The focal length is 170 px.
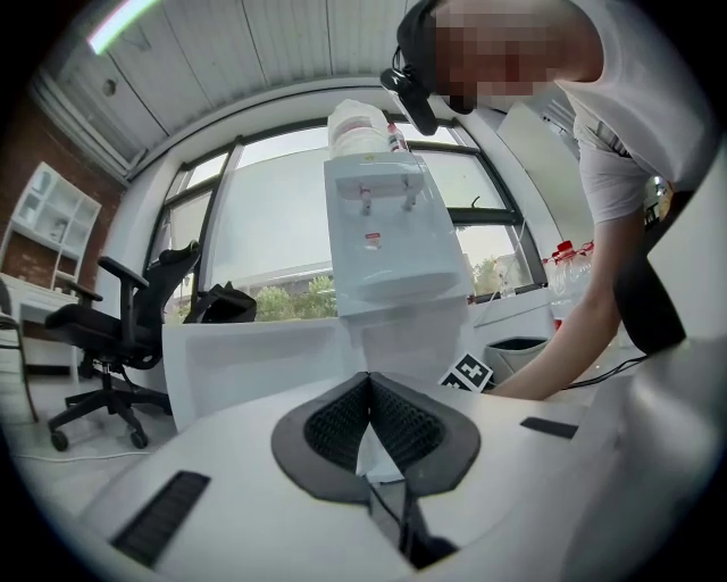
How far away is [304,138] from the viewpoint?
136.1cm

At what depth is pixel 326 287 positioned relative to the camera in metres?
1.045

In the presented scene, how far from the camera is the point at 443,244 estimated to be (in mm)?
371

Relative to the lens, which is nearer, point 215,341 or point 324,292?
point 215,341

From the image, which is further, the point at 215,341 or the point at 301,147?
the point at 301,147

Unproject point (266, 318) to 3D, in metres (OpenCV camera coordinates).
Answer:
(-0.622, 0.181, 0.995)

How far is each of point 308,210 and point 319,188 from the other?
0.230 meters

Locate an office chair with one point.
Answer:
[111,337]

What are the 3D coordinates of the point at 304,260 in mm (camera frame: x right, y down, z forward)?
(-382, -190, 1060)

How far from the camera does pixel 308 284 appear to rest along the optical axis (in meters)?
1.043

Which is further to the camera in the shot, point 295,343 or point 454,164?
point 454,164

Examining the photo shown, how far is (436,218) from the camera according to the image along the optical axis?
15.25 inches

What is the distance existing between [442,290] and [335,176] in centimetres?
38.3

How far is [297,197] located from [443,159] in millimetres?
1333

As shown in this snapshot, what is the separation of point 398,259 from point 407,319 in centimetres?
13.5

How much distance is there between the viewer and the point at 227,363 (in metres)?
0.200

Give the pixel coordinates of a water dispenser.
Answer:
(387, 244)

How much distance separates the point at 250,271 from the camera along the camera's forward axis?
3.421ft

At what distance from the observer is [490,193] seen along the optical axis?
120.2cm
